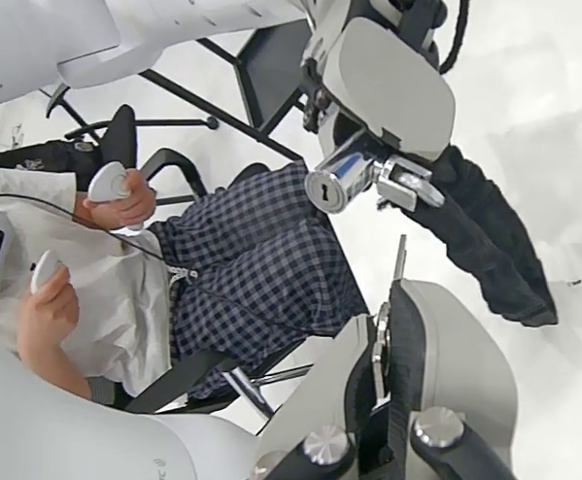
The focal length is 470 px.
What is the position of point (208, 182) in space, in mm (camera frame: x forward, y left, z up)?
(2289, 376, 257)

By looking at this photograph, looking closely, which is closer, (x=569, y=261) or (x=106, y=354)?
(x=569, y=261)

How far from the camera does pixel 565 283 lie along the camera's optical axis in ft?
1.239

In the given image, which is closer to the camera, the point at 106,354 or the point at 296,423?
the point at 296,423

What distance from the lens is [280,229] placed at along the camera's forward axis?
893mm

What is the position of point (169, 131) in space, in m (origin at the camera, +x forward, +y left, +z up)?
(2.779, 0.647, 0.572)

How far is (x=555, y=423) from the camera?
0.347m

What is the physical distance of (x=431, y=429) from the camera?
0.072 m

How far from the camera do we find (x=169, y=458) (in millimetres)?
408

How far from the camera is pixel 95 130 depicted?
2.370 m

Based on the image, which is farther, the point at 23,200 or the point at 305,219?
the point at 23,200

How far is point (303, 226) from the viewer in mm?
815

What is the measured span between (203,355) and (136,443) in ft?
1.425

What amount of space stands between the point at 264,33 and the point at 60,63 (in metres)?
1.099

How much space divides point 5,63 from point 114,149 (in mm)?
1807

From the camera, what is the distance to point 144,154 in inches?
116.14

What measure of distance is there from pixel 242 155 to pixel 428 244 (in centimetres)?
169.1
